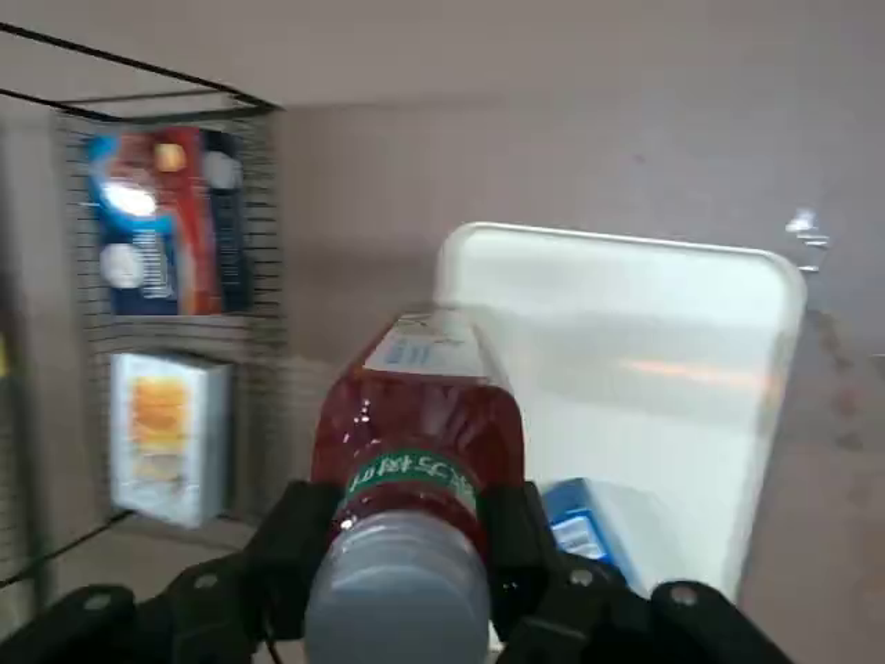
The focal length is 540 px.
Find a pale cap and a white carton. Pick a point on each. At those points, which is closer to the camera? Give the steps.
Pale cap: pixel (398, 595), depth ≈ 9.6 cm
White carton: pixel (170, 437), depth ≈ 49.6 cm
Comparison: 9.6 < 49.6
Closer: pale cap
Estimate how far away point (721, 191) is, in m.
0.385
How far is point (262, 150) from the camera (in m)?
0.475
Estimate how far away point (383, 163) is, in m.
0.450
